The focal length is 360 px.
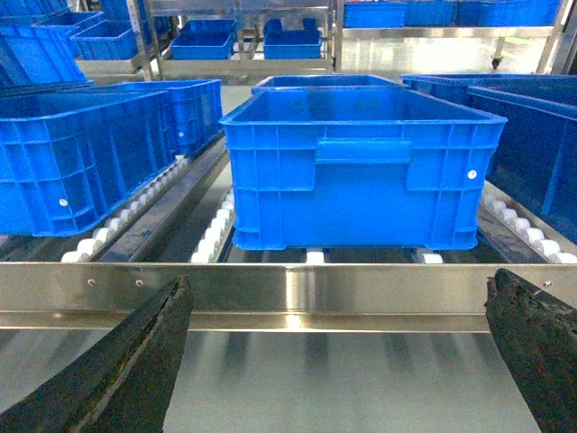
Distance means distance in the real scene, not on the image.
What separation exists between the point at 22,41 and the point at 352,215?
1127 mm

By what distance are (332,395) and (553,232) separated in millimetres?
448

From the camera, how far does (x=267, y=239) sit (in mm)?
458

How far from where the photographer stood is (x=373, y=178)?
41.9 cm

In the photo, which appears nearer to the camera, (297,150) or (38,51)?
(297,150)

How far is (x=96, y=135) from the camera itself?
545mm

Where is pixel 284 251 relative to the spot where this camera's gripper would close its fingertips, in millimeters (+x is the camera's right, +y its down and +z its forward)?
(-22, 15, 378)

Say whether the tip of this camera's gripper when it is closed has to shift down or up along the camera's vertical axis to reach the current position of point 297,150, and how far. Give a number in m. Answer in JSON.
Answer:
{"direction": "up", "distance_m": 0.104}

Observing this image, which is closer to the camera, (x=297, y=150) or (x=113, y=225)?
(x=297, y=150)

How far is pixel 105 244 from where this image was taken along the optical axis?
0.520 m

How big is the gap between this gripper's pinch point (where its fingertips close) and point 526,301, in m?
0.049

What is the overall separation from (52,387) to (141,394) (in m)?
0.018

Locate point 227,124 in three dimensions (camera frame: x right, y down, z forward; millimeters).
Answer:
(-73, -106, 393)

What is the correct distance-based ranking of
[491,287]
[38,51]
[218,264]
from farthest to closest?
[38,51], [218,264], [491,287]

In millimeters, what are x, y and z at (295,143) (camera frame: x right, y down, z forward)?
(1, -87, 400)

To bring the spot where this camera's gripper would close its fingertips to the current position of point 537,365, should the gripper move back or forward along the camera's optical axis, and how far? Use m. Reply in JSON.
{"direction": "back", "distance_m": 0.024}

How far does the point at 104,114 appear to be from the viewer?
56.1cm

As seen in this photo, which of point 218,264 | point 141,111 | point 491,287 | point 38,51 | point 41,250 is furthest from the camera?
point 38,51

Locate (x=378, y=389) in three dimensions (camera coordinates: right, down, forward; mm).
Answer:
(148, 295, 632)

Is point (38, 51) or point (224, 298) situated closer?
point (224, 298)

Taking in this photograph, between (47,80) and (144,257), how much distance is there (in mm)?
941

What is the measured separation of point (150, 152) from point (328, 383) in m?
0.569

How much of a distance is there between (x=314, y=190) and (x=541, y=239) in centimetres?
34.9

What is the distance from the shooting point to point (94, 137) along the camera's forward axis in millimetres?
537

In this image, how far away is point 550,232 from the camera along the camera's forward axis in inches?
22.01

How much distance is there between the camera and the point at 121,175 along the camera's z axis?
2.016ft

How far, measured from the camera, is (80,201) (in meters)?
0.514
